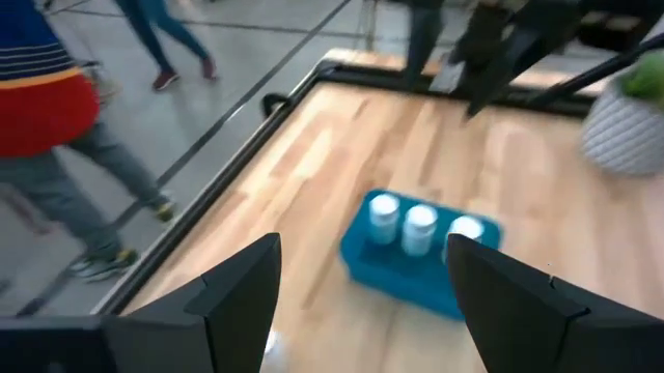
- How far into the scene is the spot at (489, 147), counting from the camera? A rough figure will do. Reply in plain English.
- The camera sees the spot at (489, 147) at a depth of 0.7 m.
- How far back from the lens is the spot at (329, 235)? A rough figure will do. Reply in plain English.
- The spot at (329, 235) has a depth from the camera of 0.5 m.
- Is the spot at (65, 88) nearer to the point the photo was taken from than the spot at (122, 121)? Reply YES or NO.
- YES.
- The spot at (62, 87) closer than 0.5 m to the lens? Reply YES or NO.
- NO.
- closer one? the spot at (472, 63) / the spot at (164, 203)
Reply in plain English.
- In the comparison between the spot at (472, 63) and the spot at (164, 203), the closer to the camera is the spot at (472, 63).
